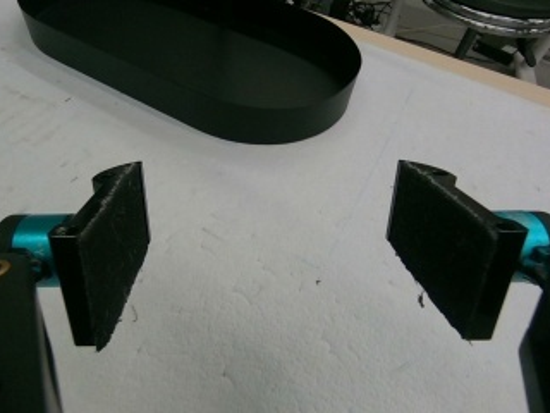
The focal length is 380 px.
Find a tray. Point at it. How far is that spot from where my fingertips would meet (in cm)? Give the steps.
Where the fingertips would meet: at (267, 228), depth ≈ 11.2 cm
Tray: at (244, 66), depth ≈ 31.0 cm
Forward = object depth − fingertip depth = 31.0 − 11.2 = 19.8 cm
Right of the fingertips ≈ -0.3 cm
Down from the fingertips ≈ -12.2 cm
Total distance = √(forward² + right² + down²) = √(19.8² + (-0.3)² + (-12.2)²) = 23.3 cm
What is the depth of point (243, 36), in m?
0.342
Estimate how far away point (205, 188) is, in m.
0.220
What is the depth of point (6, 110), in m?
0.253
